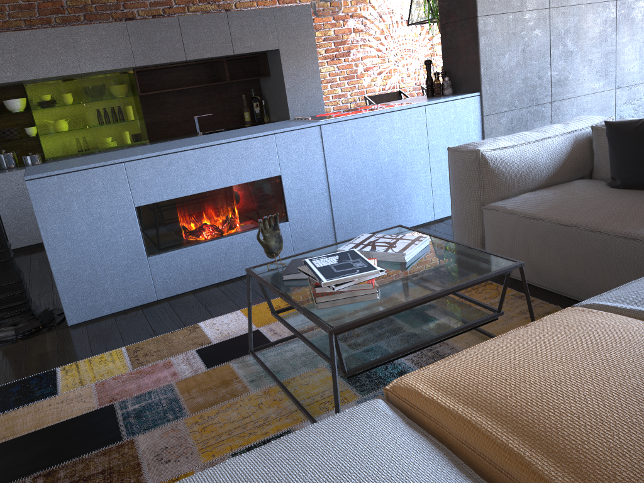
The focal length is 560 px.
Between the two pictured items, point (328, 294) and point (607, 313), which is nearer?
point (607, 313)

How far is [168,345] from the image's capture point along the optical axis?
2628 millimetres

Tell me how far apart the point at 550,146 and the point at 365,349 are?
173 cm

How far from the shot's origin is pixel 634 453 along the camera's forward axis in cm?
99

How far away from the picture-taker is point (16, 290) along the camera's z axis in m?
3.03

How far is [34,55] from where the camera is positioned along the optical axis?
4674mm

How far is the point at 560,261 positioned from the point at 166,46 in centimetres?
409

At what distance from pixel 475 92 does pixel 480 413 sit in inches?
126

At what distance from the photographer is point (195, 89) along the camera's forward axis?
5991mm

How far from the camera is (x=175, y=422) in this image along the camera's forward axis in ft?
6.56

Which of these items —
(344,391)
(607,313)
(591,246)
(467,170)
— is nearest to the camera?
(607,313)

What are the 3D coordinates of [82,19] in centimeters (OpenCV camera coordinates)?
(-232, -219, 540)

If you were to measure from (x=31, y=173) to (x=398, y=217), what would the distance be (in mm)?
2258

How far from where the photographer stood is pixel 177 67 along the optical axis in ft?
19.2

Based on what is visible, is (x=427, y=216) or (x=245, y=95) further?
(x=245, y=95)

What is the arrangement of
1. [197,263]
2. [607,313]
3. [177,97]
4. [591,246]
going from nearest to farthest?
[607,313], [591,246], [197,263], [177,97]

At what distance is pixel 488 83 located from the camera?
3948 mm

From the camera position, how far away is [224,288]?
10.8 ft

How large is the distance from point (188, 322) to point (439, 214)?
6.56ft

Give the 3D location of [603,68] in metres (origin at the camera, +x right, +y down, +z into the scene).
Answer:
(2.23, -1.40, 4.42)

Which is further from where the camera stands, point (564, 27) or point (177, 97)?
point (177, 97)

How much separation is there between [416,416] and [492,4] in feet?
11.1

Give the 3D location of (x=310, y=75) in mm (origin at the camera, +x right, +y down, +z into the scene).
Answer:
(-121, -1760, 5796)
